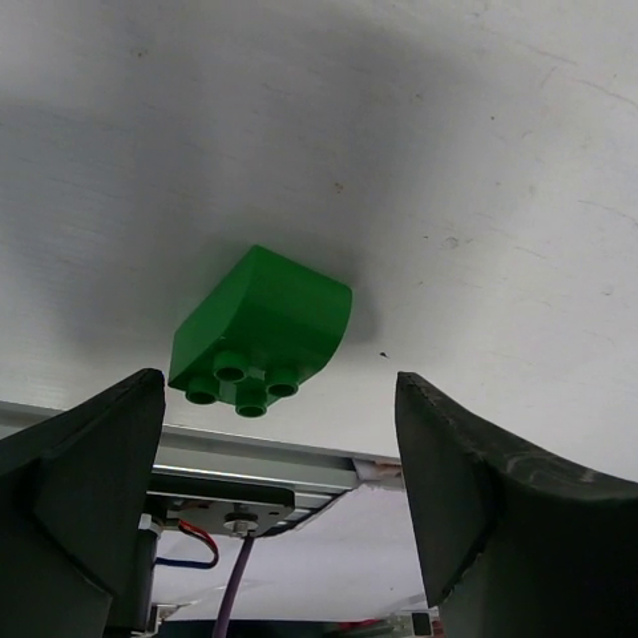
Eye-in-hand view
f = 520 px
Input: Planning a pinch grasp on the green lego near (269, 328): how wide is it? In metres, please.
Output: 0.035
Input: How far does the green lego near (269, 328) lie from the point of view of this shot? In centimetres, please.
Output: 13.2
